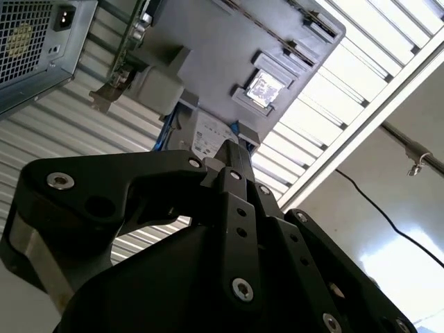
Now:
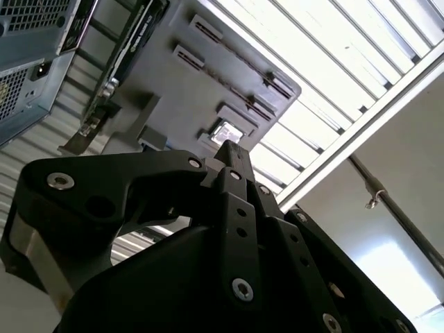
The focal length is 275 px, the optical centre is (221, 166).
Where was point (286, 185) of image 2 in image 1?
[327, 146]
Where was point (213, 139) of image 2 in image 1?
[249, 93]
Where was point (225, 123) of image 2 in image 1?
[262, 75]
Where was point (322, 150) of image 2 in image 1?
[367, 103]
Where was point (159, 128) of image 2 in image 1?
[189, 87]
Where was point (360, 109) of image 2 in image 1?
[411, 51]
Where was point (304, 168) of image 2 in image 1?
[346, 126]
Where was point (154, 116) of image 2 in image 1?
[183, 72]
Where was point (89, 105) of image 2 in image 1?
[114, 64]
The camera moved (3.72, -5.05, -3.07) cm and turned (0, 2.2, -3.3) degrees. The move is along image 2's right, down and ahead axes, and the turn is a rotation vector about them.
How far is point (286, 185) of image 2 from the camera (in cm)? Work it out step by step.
Same point in image 1: (327, 146)
Lens distortion: small
Corrected for the turn = (327, 146) rotated by (0, -2.2, 3.3) degrees = (316, 152)
Disparity in y = 152 − 185 = -33 px
Pixels from centre = 152 − 166 = -14 px
Depth = (focal length × move down − pixels from centre × move ahead) / disparity = (275 × (-5.05) − (-14) × (-3.07)) / (-33) = (-1388.75 − 42.98) / (-33) = -1431.73 / (-33) = 43.4 cm
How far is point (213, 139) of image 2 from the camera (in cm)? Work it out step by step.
Same point in image 1: (249, 93)
Lens distortion: small
Corrected for the turn = (249, 93) rotated by (0, -2.2, 3.3) degrees = (243, 95)
Disparity in y = 95 − 139 = -44 px
Pixels from centre = 95 − 166 = -71 px
Depth = (focal length × move down − pixels from centre × move ahead) / disparity = (275 × (-5.05) − (-71) × (-3.07)) / (-44) = (-1388.75 − 217.97) / (-44) = -1606.72 / (-44) = 36.5 cm
